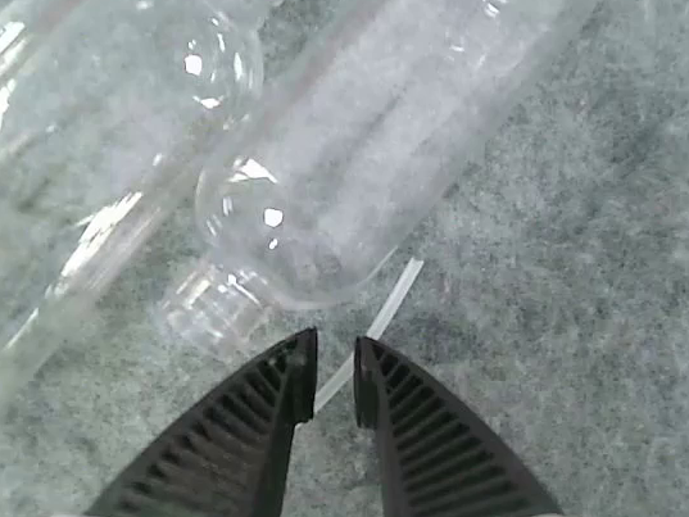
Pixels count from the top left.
(1) Compute the depth of the surface at (x=118, y=86) in camera coordinates.
A: 0.07 m B: 0.14 m
Solution: B
(2) Compute the depth of the surface at (x=430, y=166) in camera coordinates.
A: 0.28 m B: 0.14 m
Solution: B
(3) Compute the depth of the surface at (x=121, y=438) in camera coordinates.
A: 0.28 m B: 0.14 m
Solution: B
(4) Compute the depth of the surface at (x=327, y=513) in camera coordinates.
A: 0.08 m B: 0.14 m
Solution: B
(5) Compute the depth of the surface at (x=495, y=491) in camera coordinates.
A: 0.04 m B: 0.17 m C: 0.09 m
Solution: C
